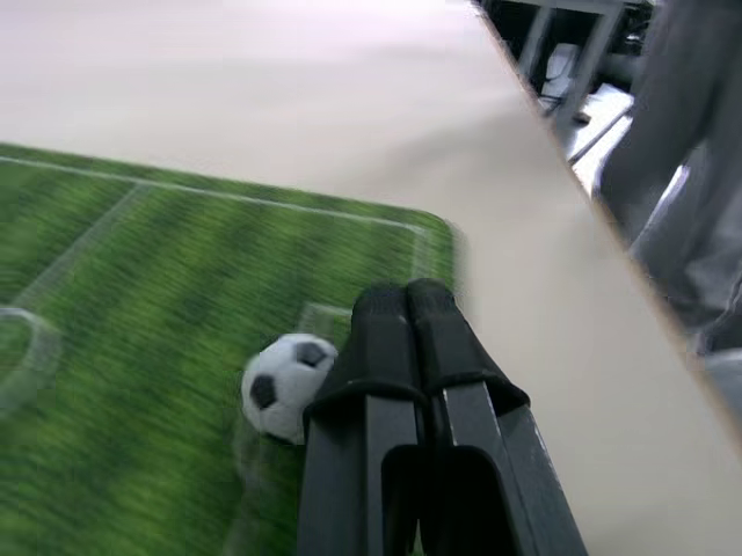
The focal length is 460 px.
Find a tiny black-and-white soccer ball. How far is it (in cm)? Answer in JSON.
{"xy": [286, 381], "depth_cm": 9.5}
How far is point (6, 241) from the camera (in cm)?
14.7
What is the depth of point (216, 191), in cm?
17.9
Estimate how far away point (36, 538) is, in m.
0.08
